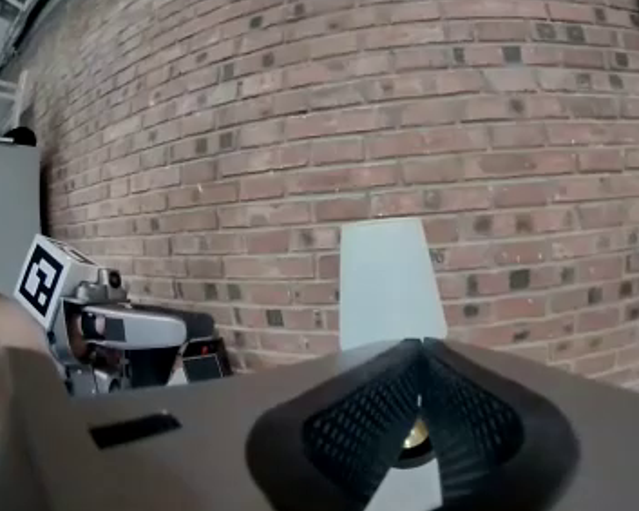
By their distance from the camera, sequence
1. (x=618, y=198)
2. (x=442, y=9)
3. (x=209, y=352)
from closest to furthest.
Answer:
(x=618, y=198)
(x=442, y=9)
(x=209, y=352)

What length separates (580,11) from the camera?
0.262m

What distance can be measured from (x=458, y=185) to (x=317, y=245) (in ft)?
1.038

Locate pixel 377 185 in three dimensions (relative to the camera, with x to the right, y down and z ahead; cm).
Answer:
(11.0, -13.7, 52.3)

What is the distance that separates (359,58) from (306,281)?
49.3 centimetres

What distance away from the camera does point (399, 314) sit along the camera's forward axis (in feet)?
1.089

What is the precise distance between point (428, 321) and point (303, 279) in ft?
1.110

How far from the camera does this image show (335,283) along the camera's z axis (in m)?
0.595

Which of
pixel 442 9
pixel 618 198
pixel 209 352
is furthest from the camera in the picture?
pixel 209 352

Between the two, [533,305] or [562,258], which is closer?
[562,258]

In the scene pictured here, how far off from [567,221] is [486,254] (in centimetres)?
18.6

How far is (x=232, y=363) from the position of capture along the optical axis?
757 mm

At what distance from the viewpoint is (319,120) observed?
1.785 feet

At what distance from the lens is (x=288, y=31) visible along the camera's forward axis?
1.765 feet

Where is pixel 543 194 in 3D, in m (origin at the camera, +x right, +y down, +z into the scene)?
(0.423, -0.107, 0.395)

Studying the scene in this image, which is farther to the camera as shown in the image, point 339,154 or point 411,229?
point 339,154

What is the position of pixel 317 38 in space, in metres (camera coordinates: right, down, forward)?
(-0.037, -0.473, 0.514)

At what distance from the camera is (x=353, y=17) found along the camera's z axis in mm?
474

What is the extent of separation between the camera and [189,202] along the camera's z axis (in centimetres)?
71.5

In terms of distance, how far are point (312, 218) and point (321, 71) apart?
0.320 metres

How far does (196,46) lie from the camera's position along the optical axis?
64.7 centimetres

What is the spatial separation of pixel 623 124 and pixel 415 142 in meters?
0.472
